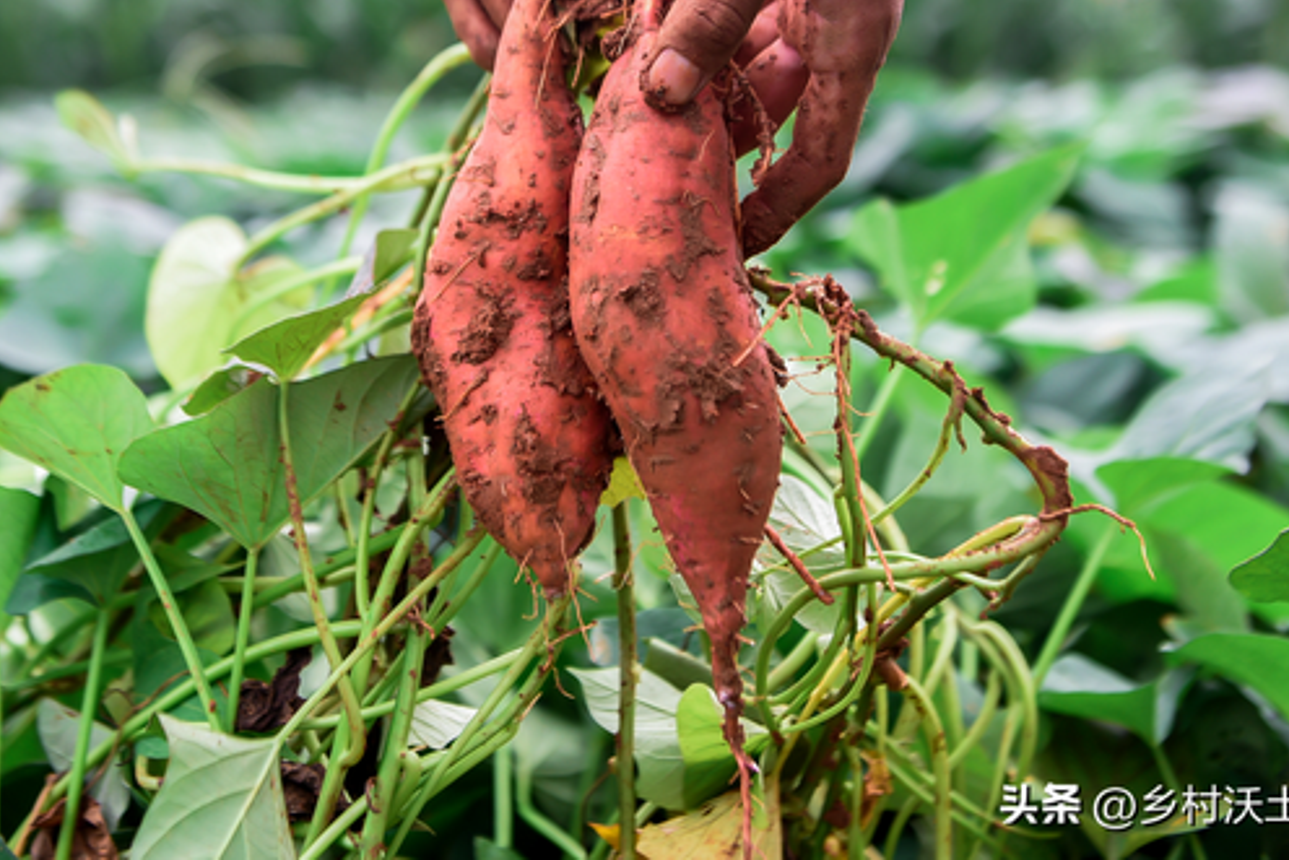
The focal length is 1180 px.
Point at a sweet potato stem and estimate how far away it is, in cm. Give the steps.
Location: (349, 700)
Endpoints: (281, 383), (323, 824)
Size in pixels = √((323 − 281)² + (824 − 383)²) = 443 px
True size ≈ 13.8 cm
Distance = focal length × true size / size in pixels = 1180 × 13.8 / 443 = 36.8 cm
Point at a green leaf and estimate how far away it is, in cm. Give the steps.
Location: (250, 445)
Endpoints: (141, 489), (417, 375)
Size in pixels = √((417 − 141)² + (489 − 375)²) = 299 px
True size ≈ 10.2 cm
Distance = focal length × true size / size in pixels = 1180 × 10.2 / 299 = 40.3 cm
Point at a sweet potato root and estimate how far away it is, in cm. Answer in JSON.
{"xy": [679, 339], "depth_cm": 33.7}
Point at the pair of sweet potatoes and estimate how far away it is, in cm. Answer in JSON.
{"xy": [601, 320], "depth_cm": 34.2}
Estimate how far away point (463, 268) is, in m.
0.373
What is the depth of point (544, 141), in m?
0.381
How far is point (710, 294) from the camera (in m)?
0.344
